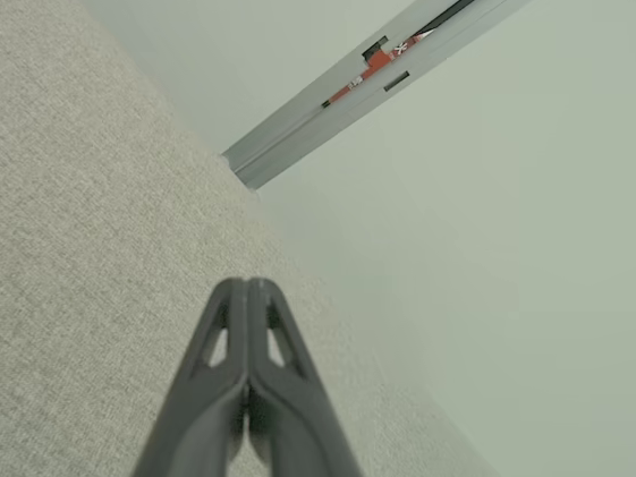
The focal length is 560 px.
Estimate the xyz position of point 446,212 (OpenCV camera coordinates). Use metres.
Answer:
(0.180, -0.037, 0.831)

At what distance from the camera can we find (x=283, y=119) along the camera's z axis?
0.756 metres

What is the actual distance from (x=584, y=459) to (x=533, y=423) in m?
0.154

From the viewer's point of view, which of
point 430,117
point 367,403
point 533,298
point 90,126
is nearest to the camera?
point 90,126

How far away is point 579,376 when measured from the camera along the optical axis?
100.4 centimetres

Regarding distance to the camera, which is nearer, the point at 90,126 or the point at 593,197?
the point at 90,126

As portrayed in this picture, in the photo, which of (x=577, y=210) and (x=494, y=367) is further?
(x=494, y=367)

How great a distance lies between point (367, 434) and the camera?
14.61 inches

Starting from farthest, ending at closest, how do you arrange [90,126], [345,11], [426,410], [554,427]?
1. [554,427]
2. [345,11]
3. [426,410]
4. [90,126]

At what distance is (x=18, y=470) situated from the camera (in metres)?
0.161

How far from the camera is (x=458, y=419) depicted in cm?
106.1

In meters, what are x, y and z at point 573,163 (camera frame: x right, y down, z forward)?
(0.334, -0.099, 0.796)

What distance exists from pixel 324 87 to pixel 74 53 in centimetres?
44.6

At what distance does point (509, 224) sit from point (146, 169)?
0.643 metres

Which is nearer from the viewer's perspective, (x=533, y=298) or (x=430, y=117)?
(x=430, y=117)

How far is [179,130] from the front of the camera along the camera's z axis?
39.4 cm

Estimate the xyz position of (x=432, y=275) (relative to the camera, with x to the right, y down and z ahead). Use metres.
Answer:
(0.174, 0.058, 0.889)

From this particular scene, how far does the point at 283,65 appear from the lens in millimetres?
717

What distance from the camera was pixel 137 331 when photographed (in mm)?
237

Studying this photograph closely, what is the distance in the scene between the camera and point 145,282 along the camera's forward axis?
0.259m

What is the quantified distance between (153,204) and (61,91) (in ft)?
0.258

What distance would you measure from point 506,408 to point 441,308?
0.270 meters

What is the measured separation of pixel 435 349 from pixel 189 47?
0.625m
